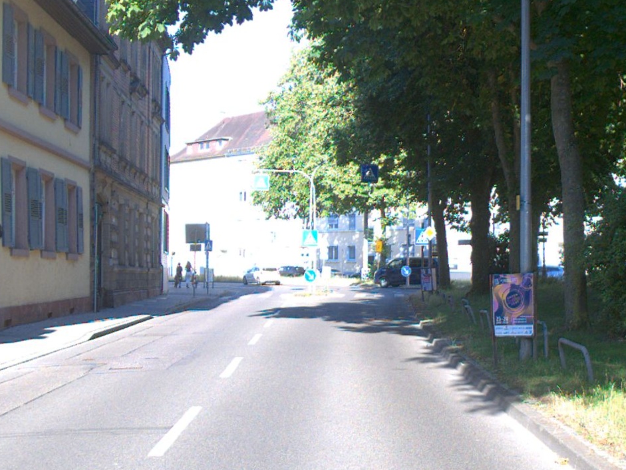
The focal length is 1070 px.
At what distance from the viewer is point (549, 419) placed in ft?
32.2

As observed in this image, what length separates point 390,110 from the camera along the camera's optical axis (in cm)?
4133

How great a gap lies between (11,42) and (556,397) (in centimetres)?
1792

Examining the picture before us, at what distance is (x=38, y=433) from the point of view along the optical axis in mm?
9665

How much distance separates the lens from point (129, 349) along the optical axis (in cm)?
1914

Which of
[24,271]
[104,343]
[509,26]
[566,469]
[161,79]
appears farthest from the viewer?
[161,79]

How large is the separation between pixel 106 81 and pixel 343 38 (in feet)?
38.0

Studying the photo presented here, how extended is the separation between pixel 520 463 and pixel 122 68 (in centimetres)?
3346

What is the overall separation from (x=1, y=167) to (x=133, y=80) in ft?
60.2

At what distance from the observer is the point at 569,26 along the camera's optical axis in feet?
60.8

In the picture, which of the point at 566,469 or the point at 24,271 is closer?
the point at 566,469

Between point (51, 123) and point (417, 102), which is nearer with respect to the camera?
point (51, 123)

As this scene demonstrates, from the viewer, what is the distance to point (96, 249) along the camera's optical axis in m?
33.3

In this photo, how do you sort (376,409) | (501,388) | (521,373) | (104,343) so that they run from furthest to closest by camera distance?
(104,343), (521,373), (501,388), (376,409)

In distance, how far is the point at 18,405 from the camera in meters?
11.7

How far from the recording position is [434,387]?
13.4m

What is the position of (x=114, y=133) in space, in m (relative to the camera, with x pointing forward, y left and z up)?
(37.47, 6.84, 3.33)

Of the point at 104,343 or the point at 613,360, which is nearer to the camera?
the point at 613,360

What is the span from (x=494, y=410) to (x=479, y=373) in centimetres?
304

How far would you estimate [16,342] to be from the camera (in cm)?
2085

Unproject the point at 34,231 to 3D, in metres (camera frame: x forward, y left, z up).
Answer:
(26.65, 6.81, 0.07)

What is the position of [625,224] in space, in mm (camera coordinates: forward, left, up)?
(16907, -4957, 161)

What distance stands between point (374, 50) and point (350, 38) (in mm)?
3984
